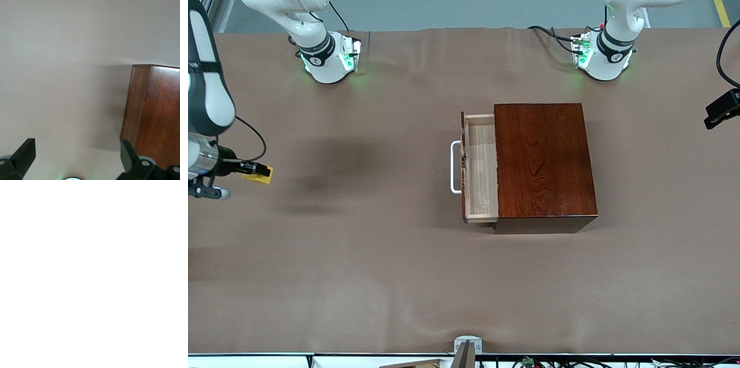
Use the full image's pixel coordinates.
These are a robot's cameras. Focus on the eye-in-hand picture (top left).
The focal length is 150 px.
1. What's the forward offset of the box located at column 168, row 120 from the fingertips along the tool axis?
26 centimetres
